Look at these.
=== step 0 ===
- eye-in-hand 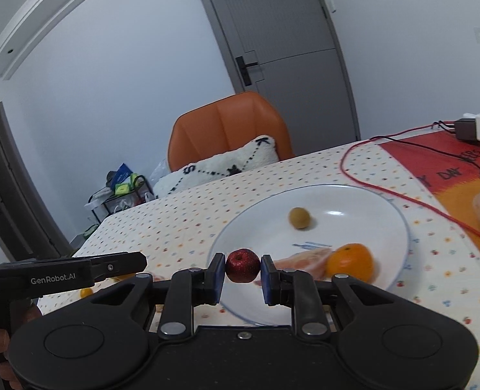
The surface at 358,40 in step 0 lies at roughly 3.8 feet from the camera.
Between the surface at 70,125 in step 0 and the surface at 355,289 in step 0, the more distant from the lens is the surface at 70,125 in step 0.
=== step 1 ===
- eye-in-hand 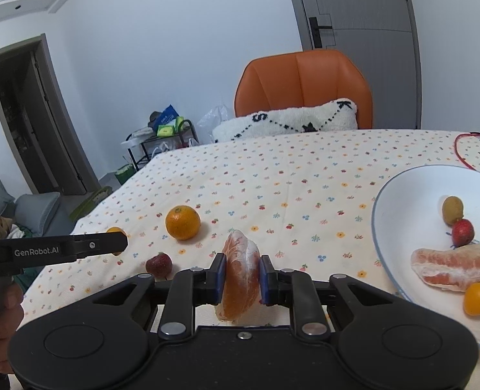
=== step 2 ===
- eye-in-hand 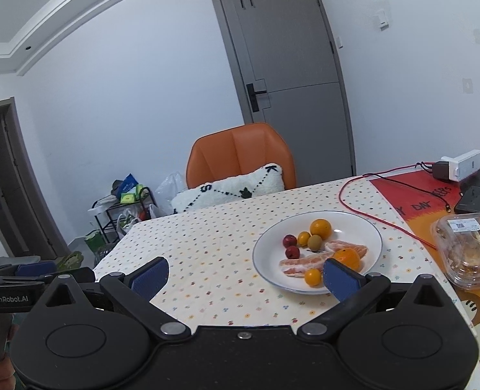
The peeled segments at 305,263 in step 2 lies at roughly 1.1 feet from the camera.
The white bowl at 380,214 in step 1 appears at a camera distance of 0.6 feet.
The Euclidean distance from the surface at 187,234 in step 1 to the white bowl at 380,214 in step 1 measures 0.6 feet.
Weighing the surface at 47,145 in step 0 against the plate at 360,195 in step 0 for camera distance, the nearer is the plate at 360,195 in step 0.
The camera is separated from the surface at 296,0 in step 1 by 4.0 feet.
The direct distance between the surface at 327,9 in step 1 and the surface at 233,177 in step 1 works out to 5.3 feet.
